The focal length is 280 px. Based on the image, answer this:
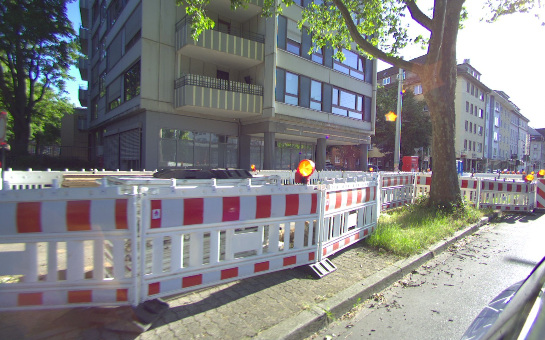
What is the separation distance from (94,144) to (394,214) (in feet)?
87.7

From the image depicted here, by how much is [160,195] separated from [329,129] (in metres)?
16.5

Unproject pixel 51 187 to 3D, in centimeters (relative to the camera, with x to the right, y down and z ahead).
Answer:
(-632, 57, 818)

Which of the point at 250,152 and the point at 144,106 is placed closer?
the point at 144,106

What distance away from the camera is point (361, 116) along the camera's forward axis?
2093cm

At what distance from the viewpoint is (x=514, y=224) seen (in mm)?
7451

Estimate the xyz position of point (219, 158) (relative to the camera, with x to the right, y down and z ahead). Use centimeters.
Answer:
(-285, -47, 1624)

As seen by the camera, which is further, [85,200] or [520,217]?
[520,217]

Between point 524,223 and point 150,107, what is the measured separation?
48.0 feet

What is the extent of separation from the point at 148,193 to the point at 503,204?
11.2m

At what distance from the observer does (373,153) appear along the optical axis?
5188 cm

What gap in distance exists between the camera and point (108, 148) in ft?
64.1

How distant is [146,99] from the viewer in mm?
13477

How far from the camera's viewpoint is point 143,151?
13.8m

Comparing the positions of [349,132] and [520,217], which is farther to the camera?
[349,132]

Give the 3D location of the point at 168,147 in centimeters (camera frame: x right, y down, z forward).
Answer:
(-509, -95, 1434)

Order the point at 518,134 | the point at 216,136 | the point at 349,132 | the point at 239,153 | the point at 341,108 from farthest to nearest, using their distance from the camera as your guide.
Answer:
1. the point at 518,134
2. the point at 341,108
3. the point at 349,132
4. the point at 239,153
5. the point at 216,136

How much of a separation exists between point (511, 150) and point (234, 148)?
232 ft

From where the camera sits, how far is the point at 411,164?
26825 mm

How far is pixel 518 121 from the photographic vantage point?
210 feet

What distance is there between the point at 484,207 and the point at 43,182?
42.4 ft

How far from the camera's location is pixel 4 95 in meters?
24.5

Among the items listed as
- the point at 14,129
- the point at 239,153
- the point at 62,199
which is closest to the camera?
the point at 62,199
